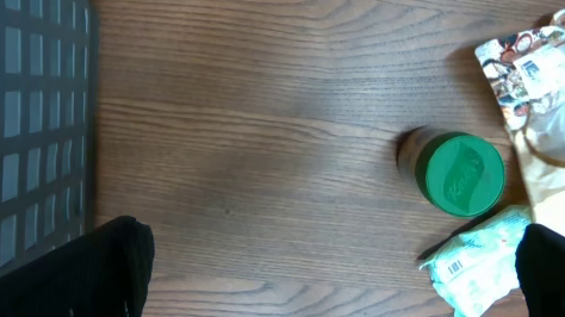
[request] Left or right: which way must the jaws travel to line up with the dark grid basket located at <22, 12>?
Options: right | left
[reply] left
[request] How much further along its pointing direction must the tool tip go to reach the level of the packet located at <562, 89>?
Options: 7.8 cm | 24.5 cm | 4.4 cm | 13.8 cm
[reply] 24.5 cm
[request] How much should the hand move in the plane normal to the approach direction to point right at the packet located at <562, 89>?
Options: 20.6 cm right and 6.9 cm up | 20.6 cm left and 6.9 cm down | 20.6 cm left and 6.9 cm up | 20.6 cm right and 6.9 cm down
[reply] 20.6 cm right and 6.9 cm down
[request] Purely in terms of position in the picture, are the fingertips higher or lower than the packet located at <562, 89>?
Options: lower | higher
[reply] lower
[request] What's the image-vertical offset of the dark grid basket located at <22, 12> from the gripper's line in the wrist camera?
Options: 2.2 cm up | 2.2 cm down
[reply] 2.2 cm up
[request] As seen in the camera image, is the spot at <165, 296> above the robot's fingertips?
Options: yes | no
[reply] no
